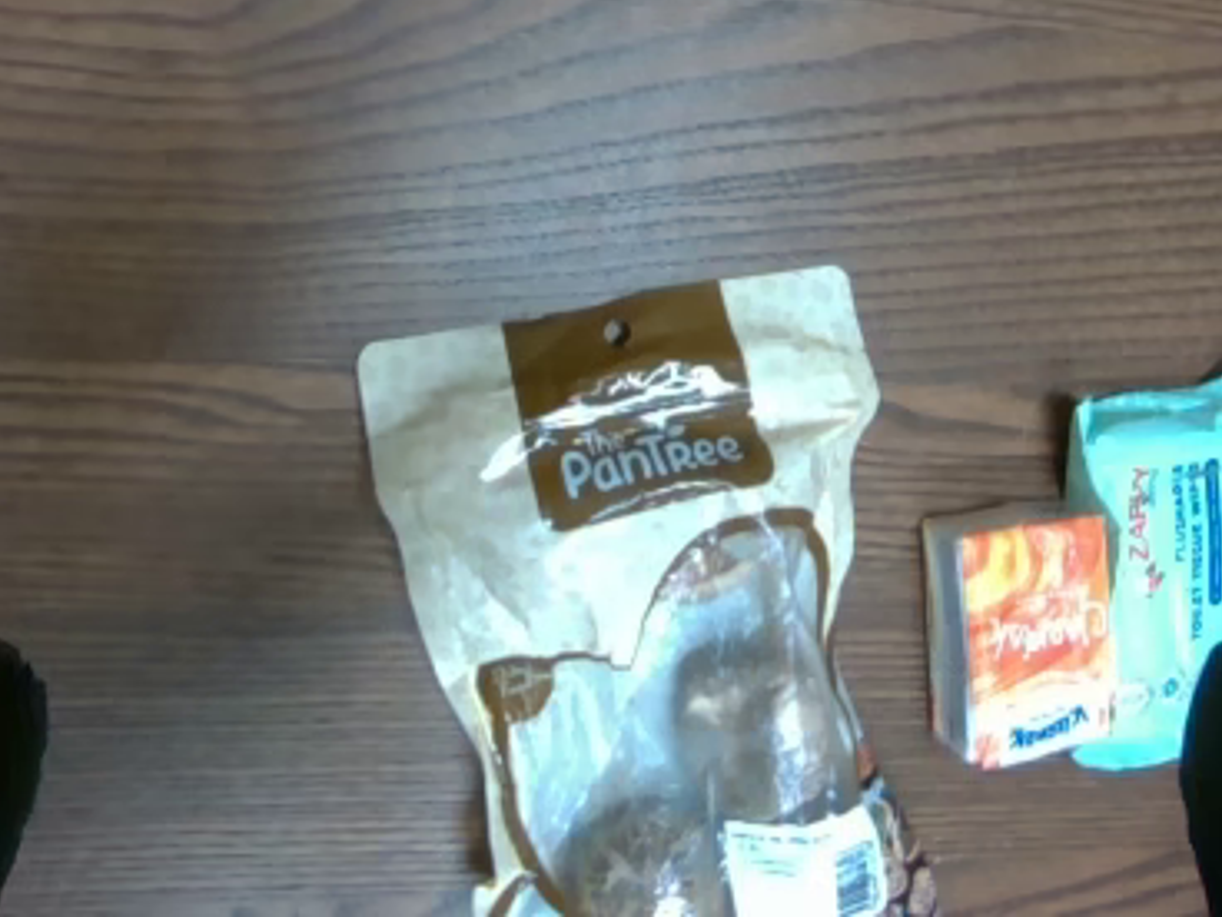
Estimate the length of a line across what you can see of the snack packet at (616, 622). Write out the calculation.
Physical span ≈ 12.7 cm
Edge pixels: (426, 646), (838, 595)
Span in pixels = sqrt((838 - 426)^2 + (646 - 595)^2) = 415 px
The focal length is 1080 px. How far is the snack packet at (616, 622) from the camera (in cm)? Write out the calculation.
Distance from the camera = focal length * physical span / span in pixels = 1080 * 12.7 / 415 = 33.1 cm
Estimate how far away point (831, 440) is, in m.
0.33
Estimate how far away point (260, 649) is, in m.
0.32
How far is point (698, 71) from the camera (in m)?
0.33
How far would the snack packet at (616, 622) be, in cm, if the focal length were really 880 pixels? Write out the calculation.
Distance from the camera = focal length * physical span / span in pixels = 880 * 12.7 / 415 = 26.9 cm
